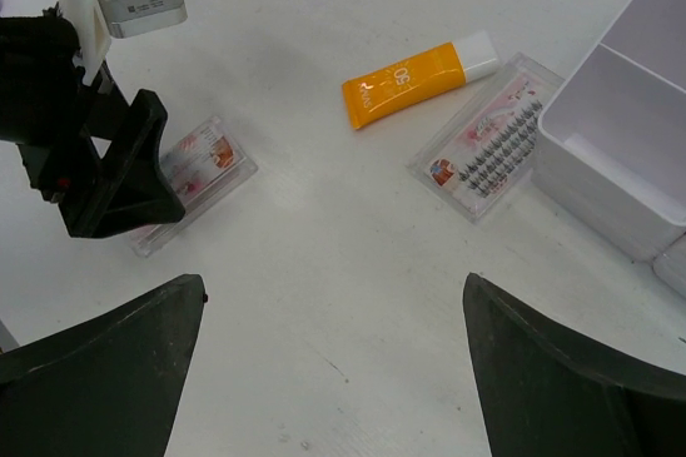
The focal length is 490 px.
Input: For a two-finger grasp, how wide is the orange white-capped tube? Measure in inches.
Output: 1.3 in
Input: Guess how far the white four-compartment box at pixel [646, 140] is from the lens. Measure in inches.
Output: 11.1 in
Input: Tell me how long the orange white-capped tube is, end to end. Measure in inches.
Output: 4.5 in
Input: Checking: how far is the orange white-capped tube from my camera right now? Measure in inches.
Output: 13.9 in
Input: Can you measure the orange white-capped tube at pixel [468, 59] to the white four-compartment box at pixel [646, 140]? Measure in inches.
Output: 5.3 in
